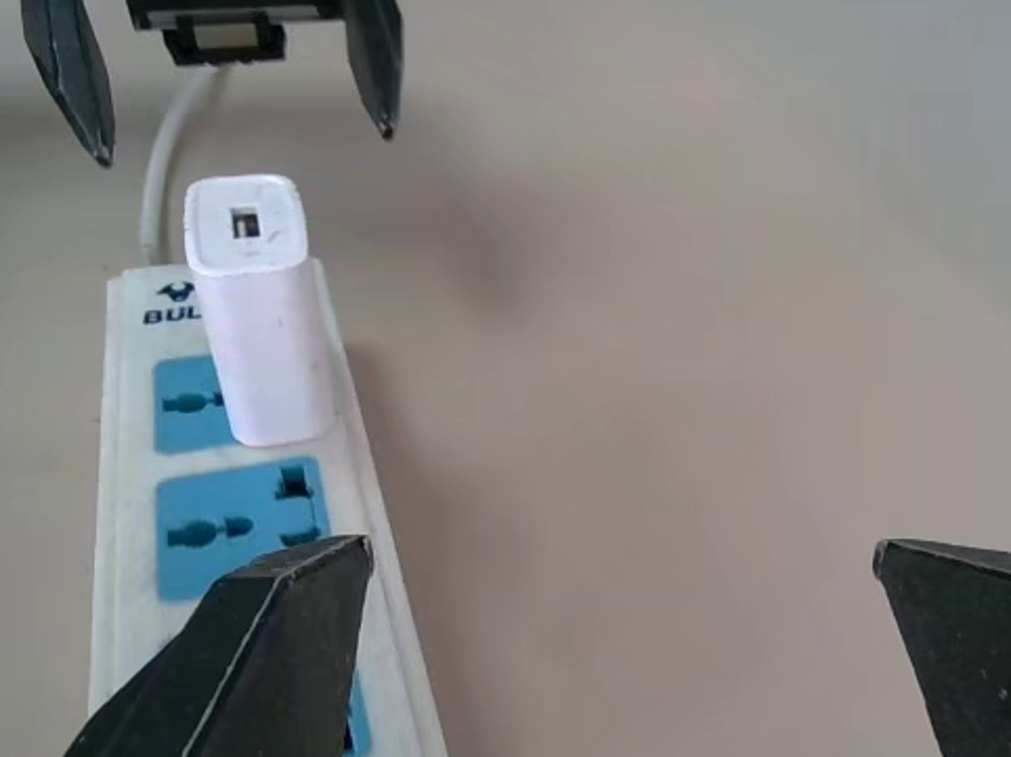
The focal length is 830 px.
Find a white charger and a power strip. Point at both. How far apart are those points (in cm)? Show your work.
White charger: pixel (246, 240), depth ≈ 17.4 cm
Power strip: pixel (196, 504), depth ≈ 18.2 cm
Offset in the image plane ≈ 5.8 cm
Depth offset = 18.2 - 17.4 = 0.8 cm
Distance = sqrt(offset in the image plane^2 + depth offset^2) = sqrt(5.8^2 + 0.8^2) = 5.9 cm
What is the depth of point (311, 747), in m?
0.079
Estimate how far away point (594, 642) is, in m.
0.202
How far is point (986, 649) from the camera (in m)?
0.080
